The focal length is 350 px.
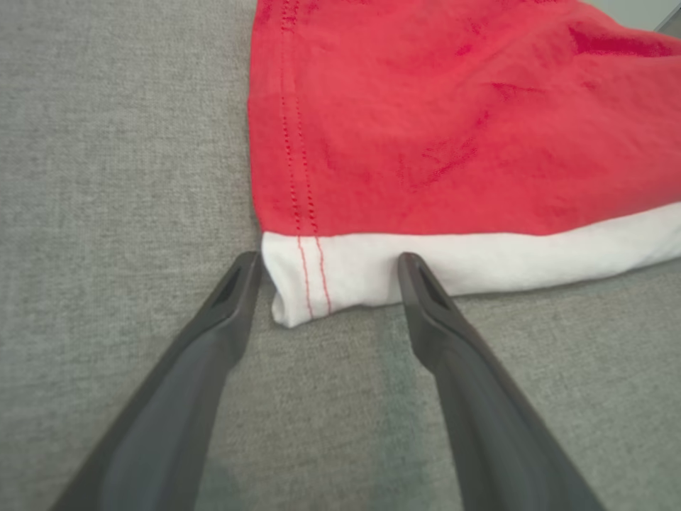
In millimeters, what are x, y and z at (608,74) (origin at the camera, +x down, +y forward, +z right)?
(-88, 168, 131)

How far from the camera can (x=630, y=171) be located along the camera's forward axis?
0.146m

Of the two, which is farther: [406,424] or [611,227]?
[611,227]

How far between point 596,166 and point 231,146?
145mm

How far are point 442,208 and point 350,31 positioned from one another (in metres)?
0.088

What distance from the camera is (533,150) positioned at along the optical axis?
0.457 feet

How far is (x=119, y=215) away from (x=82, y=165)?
0.020 meters

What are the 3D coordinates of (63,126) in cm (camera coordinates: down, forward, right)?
(-3.9, 9.5, -8.3)

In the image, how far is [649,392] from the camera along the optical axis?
129mm

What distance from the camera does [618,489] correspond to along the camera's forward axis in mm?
109

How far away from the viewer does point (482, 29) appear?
16.3cm

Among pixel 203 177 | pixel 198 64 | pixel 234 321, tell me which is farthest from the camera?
pixel 198 64

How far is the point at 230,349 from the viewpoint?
79 mm

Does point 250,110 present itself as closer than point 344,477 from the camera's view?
No

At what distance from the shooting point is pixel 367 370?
0.097 meters

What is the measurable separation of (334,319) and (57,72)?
0.121m

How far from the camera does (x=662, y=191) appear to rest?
14.9 cm

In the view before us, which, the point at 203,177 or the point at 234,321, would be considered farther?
the point at 203,177

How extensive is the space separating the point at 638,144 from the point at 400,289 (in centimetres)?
13.4

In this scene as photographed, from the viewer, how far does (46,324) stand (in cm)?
7.4

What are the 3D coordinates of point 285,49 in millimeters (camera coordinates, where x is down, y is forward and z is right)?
(-80, 129, -21)

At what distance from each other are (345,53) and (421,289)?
0.341ft

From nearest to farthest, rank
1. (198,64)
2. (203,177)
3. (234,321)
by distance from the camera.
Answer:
1. (234,321)
2. (203,177)
3. (198,64)
